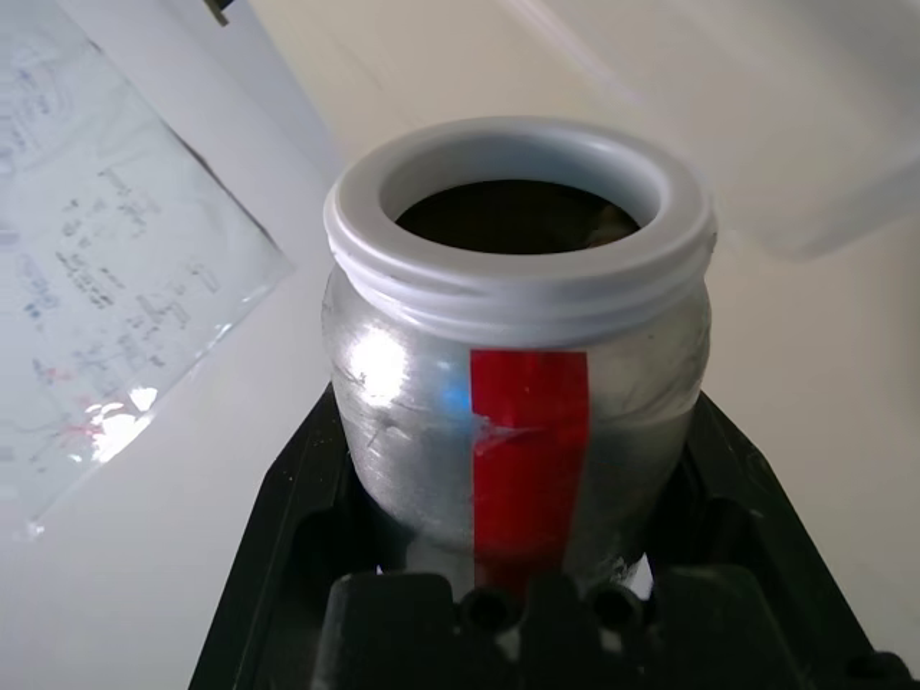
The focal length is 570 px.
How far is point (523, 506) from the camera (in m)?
0.070
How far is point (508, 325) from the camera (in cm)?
6.1
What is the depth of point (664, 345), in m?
0.068
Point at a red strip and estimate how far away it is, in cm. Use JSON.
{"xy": [528, 394], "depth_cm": 6.2}
